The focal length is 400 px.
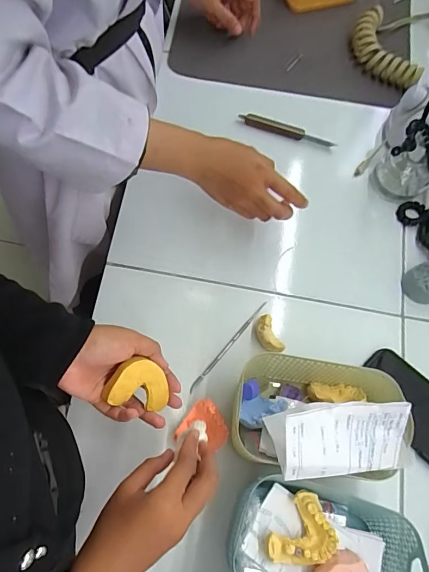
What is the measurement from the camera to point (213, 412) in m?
0.435

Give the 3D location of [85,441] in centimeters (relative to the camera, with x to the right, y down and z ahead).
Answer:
(-15.0, 18.0, 41.7)

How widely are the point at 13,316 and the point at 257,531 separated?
31.3 centimetres

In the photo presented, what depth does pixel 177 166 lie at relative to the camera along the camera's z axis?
494 mm

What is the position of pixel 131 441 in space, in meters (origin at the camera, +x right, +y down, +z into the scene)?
(-0.097, 0.180, 0.422)

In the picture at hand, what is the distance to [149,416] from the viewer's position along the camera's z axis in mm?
376

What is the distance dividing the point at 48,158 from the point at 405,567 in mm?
522

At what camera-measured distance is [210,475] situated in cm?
31.3

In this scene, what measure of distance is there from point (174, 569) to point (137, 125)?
477 millimetres

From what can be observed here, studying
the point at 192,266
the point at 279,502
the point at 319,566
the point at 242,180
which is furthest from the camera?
the point at 192,266

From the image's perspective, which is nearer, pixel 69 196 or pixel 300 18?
pixel 69 196

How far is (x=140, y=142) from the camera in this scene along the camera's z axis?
45.8cm

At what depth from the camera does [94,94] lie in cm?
41.1

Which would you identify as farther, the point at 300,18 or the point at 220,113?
the point at 300,18

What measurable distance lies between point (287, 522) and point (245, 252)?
1.126ft

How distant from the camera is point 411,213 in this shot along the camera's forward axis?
2.093ft

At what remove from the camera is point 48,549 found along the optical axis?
0.230 m

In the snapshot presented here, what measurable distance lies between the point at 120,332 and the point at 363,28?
0.667m

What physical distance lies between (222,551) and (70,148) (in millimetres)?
446

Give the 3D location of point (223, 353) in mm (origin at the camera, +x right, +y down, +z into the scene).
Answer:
(6, 90, 494)

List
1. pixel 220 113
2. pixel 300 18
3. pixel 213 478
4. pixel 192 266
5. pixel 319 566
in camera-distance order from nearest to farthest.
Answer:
pixel 213 478, pixel 319 566, pixel 192 266, pixel 220 113, pixel 300 18

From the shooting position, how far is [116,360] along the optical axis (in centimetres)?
34.6

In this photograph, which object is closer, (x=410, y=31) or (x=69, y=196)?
(x=69, y=196)
